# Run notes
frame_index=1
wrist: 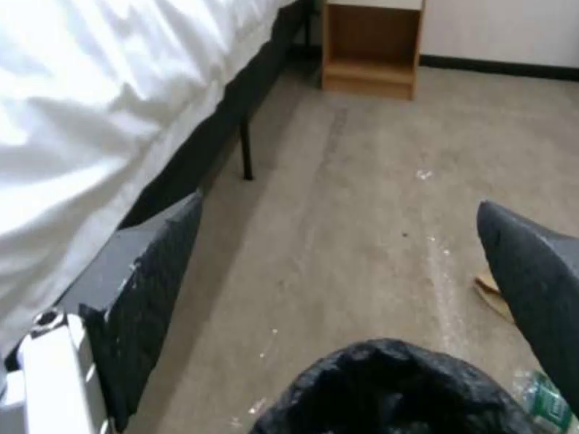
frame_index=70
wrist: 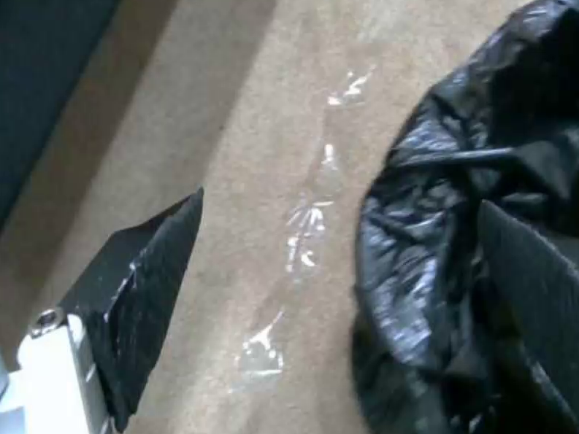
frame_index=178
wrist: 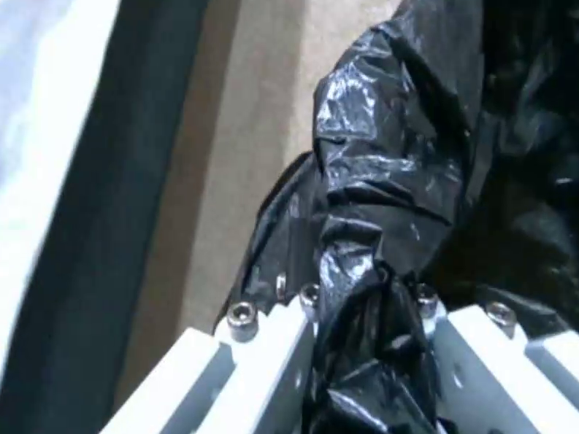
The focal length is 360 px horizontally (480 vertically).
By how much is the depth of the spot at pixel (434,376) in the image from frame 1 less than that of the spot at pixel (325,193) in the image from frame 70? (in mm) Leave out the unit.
122
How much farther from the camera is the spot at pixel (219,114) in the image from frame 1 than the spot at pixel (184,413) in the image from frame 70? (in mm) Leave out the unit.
360
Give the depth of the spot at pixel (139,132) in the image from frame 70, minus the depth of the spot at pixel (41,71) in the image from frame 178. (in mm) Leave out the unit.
274
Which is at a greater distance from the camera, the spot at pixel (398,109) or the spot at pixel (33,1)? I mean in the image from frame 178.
spot at pixel (33,1)
